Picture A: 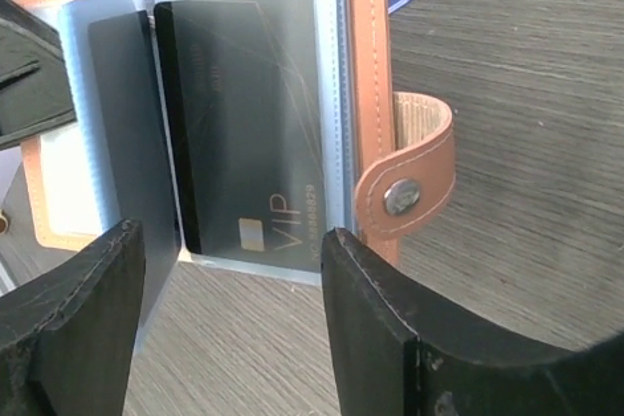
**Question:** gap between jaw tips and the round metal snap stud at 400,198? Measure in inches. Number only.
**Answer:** 1.7

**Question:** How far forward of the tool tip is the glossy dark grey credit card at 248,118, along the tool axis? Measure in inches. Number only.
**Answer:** 1.4

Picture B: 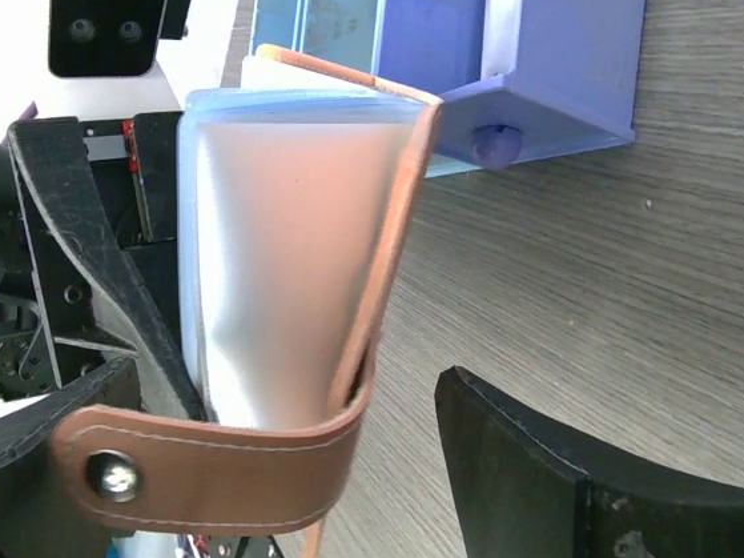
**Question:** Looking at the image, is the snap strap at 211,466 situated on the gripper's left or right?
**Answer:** left

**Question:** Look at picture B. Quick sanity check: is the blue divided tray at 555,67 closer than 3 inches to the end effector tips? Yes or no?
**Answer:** No

